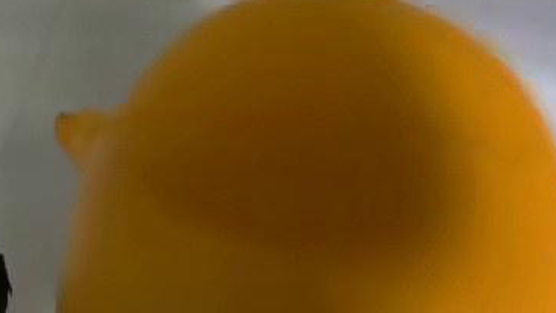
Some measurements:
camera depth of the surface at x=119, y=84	167mm.
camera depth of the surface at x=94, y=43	169mm.
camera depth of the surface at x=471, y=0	193mm.
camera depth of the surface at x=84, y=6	172mm.
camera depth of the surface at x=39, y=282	148mm.
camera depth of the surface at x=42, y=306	147mm.
